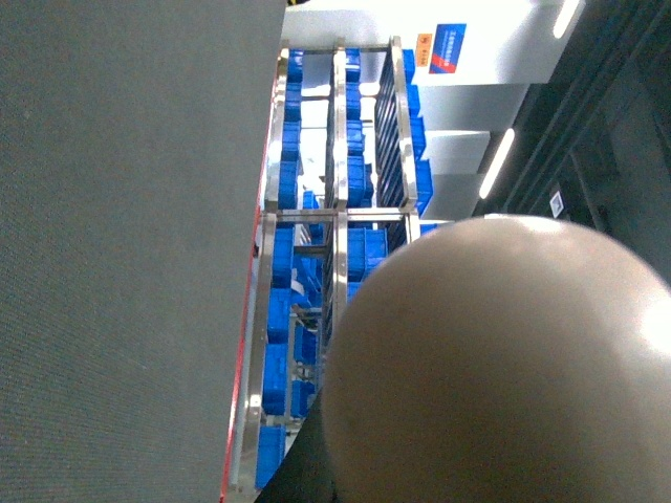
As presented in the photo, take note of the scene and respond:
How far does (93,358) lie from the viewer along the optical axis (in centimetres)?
30.2

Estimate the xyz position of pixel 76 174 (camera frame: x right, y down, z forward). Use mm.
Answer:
(-175, -58, 276)

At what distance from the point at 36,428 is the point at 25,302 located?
7.6cm

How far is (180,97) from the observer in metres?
0.446

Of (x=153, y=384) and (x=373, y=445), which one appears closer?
(x=373, y=445)

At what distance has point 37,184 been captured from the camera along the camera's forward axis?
0.244 metres

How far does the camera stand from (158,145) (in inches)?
15.57

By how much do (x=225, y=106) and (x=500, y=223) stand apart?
0.603 metres

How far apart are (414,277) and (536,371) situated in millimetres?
28

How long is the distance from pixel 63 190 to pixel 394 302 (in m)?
0.264

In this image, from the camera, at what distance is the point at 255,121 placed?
784mm

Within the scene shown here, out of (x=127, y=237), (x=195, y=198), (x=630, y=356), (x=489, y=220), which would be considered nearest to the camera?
(x=630, y=356)

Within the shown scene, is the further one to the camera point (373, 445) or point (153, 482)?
point (153, 482)

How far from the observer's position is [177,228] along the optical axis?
0.448 meters

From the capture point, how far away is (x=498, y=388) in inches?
2.83

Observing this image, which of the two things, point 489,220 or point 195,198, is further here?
point 195,198

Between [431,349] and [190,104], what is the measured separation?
0.480 metres

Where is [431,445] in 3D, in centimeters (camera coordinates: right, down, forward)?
(1.6, 3.2, 7.4)

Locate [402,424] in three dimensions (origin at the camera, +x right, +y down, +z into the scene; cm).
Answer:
(1.1, 3.0, 7.8)

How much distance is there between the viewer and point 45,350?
0.830ft

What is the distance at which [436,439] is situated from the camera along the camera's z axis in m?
0.074

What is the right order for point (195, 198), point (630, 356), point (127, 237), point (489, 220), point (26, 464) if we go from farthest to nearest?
point (195, 198), point (127, 237), point (26, 464), point (489, 220), point (630, 356)
